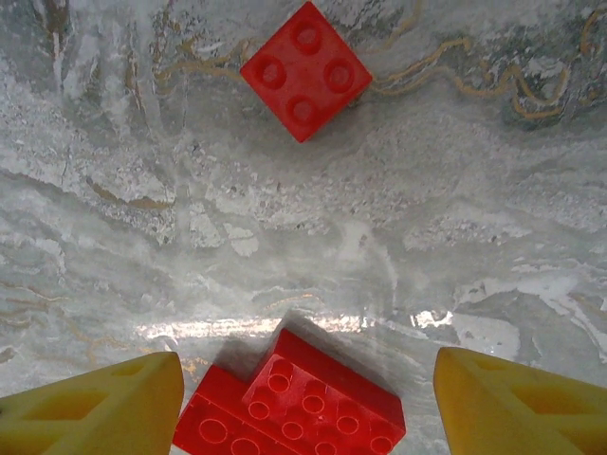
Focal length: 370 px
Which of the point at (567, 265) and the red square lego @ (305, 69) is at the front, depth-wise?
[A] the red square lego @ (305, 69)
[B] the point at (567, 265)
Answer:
A
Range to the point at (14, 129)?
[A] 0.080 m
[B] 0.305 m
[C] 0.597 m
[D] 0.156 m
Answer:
D
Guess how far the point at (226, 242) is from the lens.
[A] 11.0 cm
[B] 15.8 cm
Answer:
B
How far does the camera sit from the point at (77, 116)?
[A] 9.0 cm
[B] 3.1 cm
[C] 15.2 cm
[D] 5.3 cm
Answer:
C
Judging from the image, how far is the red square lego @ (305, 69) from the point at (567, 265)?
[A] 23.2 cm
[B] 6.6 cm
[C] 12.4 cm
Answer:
C
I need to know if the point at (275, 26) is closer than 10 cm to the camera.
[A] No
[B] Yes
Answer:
A
